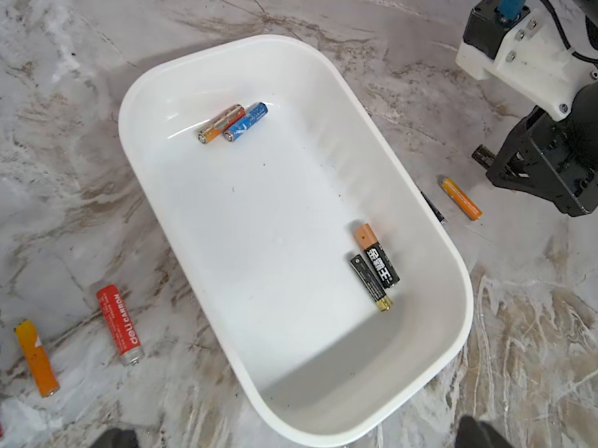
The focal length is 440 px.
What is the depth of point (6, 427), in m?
0.25
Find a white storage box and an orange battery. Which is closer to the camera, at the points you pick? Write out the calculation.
White storage box: pixel (261, 204), depth ≈ 34.2 cm
Orange battery: pixel (29, 340), depth ≈ 25.9 cm
Comparison: 25.9 < 34.2
Closer: orange battery
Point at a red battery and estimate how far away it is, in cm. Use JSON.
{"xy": [108, 297], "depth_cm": 27.6}
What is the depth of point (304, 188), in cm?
35.7
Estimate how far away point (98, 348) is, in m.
0.28
